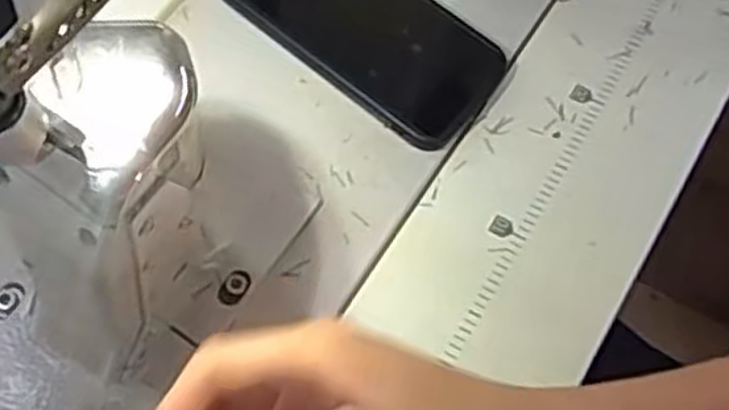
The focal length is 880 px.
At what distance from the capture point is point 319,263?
1.479 ft

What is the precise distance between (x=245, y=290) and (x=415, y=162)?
0.12 metres

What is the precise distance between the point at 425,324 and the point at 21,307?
194 millimetres

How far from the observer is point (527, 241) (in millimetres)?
465

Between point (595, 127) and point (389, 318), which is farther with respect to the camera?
point (595, 127)

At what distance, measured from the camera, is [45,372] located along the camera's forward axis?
0.40m

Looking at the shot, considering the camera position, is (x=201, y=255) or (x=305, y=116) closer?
(x=201, y=255)

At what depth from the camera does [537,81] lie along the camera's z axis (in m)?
0.51

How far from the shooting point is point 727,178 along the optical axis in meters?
0.95

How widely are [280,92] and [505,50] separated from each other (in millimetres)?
136

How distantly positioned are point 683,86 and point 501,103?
0.340 ft

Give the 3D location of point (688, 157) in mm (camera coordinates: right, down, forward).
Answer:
(174, -26, 485)

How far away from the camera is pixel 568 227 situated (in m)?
0.47

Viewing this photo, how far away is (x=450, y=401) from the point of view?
0.29 m

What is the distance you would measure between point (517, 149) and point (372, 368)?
0.23 meters

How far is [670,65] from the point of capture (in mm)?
514

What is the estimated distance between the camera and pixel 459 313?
44.6cm

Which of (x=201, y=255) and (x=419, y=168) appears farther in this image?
(x=419, y=168)

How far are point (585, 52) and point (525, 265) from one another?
0.14 meters

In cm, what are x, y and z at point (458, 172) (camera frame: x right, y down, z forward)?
(5.0, -1.8, 48.1)

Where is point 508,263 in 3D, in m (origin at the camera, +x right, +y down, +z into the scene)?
(0.073, 0.029, 0.459)
